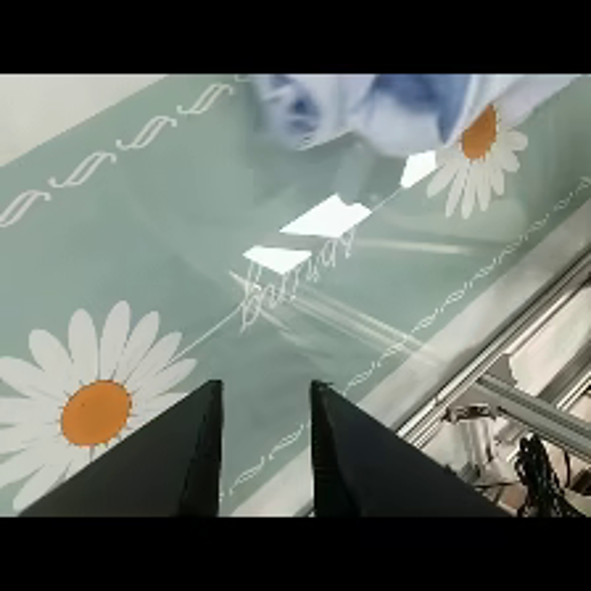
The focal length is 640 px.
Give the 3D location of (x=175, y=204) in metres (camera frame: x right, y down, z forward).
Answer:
(-0.050, -0.051, 0.320)

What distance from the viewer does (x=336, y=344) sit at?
1.395ft

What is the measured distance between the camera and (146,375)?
341 mm

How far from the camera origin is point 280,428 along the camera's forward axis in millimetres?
419

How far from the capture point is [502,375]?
0.52 metres

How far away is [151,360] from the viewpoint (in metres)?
0.34

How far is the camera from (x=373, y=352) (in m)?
0.45

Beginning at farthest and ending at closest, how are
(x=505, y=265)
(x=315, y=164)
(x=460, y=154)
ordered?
1. (x=505, y=265)
2. (x=460, y=154)
3. (x=315, y=164)

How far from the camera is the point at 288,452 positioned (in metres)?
0.43

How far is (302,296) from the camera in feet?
1.29

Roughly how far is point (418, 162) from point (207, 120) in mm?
164

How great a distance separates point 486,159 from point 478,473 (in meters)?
0.31

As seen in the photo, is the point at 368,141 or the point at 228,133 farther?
the point at 368,141

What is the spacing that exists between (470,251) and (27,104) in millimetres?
339

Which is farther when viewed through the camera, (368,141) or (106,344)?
(368,141)

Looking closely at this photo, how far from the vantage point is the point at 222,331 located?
0.36m

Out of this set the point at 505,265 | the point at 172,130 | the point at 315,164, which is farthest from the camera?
the point at 505,265

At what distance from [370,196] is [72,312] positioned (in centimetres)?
19.9

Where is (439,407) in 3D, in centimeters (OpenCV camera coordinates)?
(13.3, 8.2, 51.1)

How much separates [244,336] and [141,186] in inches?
4.43

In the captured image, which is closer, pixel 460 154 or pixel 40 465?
pixel 40 465

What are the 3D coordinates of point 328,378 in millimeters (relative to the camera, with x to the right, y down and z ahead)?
(36, 50, 431)

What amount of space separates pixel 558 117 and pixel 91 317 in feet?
1.30
